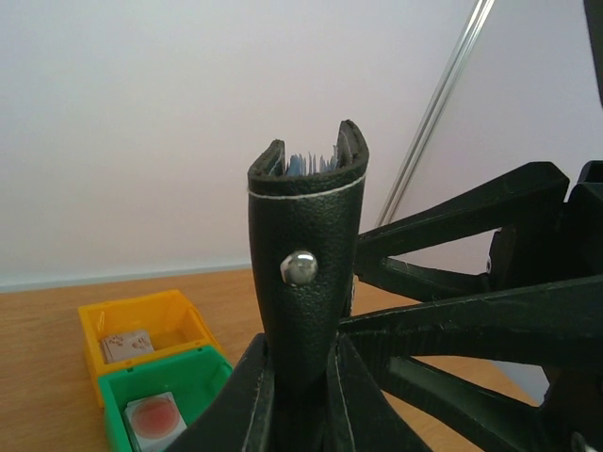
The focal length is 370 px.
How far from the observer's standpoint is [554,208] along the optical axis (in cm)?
12.3

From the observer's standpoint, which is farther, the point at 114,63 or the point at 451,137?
the point at 451,137

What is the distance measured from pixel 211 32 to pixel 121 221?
0.353 meters

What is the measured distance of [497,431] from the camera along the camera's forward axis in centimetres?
10.0

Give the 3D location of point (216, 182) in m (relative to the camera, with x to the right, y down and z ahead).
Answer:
(-0.159, -0.079, 0.712)

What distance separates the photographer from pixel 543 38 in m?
0.736

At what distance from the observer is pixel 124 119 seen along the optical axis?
22.23 inches

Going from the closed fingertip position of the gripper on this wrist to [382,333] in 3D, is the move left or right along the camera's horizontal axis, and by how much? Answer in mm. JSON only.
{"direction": "right", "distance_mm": 21}

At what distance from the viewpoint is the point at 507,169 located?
796 mm

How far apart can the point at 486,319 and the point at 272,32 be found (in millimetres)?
638

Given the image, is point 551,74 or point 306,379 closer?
point 306,379

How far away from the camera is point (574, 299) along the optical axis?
79mm

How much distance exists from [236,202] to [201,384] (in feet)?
1.197

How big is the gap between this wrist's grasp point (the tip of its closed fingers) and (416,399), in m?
0.039

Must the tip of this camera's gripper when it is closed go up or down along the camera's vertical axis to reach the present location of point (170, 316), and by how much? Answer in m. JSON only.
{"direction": "down", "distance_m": 0.115}

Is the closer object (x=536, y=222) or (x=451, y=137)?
(x=536, y=222)

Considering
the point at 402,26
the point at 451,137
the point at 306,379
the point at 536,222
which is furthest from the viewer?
the point at 451,137

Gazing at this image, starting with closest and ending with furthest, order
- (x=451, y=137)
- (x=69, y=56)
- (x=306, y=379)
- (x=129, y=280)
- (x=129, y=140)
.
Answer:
(x=306, y=379) → (x=69, y=56) → (x=129, y=140) → (x=129, y=280) → (x=451, y=137)

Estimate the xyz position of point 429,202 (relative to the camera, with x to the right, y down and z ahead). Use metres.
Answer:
(0.337, -0.053, 0.949)

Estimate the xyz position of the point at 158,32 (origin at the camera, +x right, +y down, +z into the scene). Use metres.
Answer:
(-0.202, -0.275, 0.527)

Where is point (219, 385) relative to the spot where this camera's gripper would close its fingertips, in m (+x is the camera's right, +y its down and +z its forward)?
(-0.112, 0.194, 0.420)

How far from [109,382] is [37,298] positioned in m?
0.268

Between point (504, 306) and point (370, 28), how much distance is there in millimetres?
751

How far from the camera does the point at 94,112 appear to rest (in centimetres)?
53.8

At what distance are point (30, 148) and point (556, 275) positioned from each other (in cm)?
62.4

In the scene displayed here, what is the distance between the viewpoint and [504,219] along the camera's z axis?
12.6 centimetres

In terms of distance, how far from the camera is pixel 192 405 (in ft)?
1.629
